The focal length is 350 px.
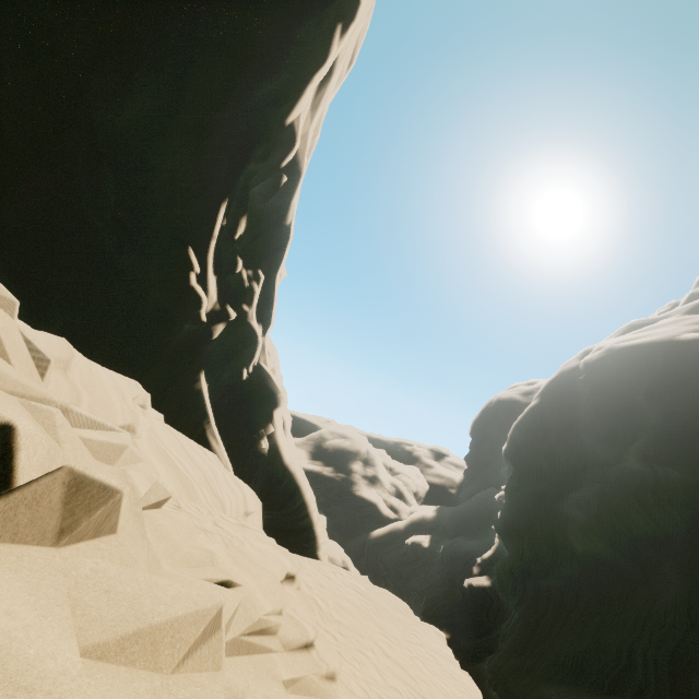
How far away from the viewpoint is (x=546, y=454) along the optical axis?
34938 millimetres

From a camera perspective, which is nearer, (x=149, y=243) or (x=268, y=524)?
(x=149, y=243)

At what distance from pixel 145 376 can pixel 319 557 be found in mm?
20878

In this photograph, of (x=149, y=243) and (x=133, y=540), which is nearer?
(x=133, y=540)

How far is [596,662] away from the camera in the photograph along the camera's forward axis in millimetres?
20328

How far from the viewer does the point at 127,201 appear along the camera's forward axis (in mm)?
10789

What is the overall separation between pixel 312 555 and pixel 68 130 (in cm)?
2774

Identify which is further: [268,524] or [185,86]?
[268,524]

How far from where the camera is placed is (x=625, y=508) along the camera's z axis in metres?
23.2

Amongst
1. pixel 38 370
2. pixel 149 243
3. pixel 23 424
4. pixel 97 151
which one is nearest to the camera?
pixel 23 424

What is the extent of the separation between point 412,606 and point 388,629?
172ft

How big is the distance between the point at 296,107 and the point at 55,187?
738 centimetres

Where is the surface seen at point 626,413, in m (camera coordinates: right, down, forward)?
(20.94, 4.83, 26.44)

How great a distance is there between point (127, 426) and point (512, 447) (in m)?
40.7

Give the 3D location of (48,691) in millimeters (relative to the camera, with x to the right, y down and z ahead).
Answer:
(-840, 956, 976)

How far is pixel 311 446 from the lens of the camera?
75.3m

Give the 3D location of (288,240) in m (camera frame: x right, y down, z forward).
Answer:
(-2.92, -5.24, 16.84)

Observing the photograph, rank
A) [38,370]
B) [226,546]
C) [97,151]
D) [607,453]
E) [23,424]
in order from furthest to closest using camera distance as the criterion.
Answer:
[607,453] > [97,151] > [226,546] > [38,370] > [23,424]

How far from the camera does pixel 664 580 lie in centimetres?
2083

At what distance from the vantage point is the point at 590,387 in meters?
31.8

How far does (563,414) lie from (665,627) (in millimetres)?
17759

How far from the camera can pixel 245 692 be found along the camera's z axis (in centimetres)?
238

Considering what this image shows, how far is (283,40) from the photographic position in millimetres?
10023
